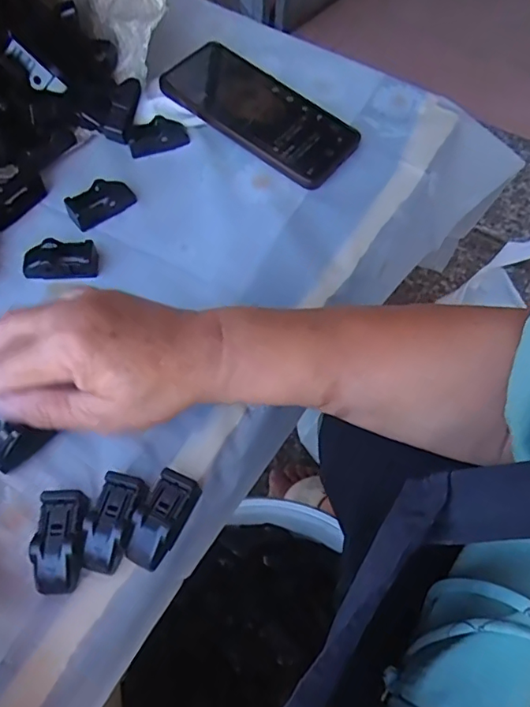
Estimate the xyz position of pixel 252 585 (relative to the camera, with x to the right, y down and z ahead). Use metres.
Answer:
(-0.012, 0.222, 0.503)

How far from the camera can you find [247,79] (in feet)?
1.50

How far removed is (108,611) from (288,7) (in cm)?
144.4

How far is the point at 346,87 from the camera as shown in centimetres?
48.9

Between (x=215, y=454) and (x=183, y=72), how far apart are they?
1.127 ft

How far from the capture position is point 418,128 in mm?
464

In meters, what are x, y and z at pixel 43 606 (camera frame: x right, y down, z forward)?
(-0.113, 0.129, 0.268)

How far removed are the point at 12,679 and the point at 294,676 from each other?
28.6 cm

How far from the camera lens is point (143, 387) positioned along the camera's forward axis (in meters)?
0.27

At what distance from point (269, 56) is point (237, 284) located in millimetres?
276

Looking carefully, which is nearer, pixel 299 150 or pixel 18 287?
pixel 18 287

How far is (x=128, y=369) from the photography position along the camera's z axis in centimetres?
26.3

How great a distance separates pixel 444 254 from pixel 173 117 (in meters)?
0.40

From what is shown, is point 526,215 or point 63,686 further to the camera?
point 526,215

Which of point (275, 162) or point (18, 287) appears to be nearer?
point (18, 287)

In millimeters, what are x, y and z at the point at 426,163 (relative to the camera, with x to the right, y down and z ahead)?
(135, -159, 441)

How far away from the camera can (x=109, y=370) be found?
0.26m

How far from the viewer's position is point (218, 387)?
28.4 cm

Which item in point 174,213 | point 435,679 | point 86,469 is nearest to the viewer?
point 435,679

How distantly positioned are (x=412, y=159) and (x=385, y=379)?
242mm

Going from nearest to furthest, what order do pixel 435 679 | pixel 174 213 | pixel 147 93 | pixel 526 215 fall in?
pixel 435 679 → pixel 174 213 → pixel 147 93 → pixel 526 215

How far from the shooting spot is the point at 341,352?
28.9 cm

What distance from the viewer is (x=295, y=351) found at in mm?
287
